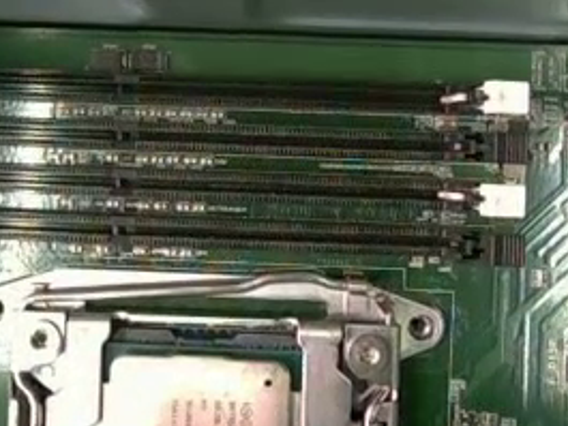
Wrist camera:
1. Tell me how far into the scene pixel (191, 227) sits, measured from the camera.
About 18.6 centimetres.
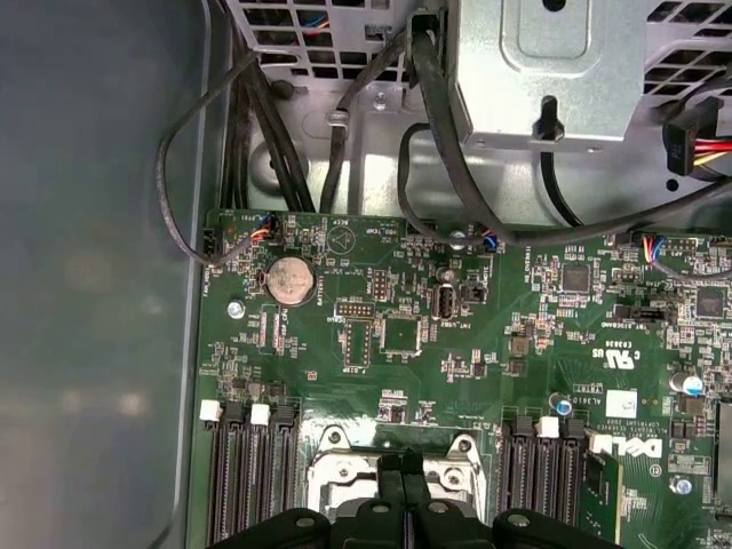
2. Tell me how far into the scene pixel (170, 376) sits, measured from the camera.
About 18.1 centimetres.
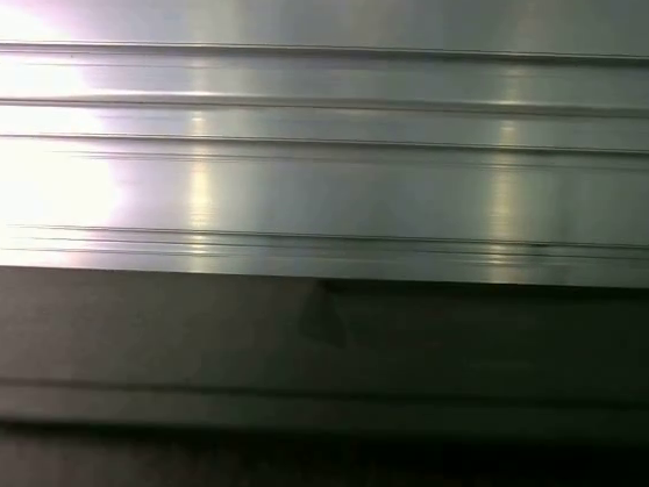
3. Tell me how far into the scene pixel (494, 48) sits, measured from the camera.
About 19.3 centimetres.
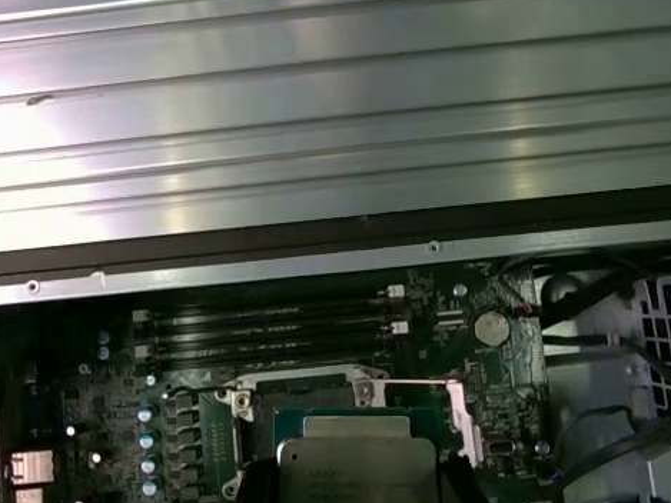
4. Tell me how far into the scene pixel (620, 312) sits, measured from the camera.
About 35.8 centimetres.
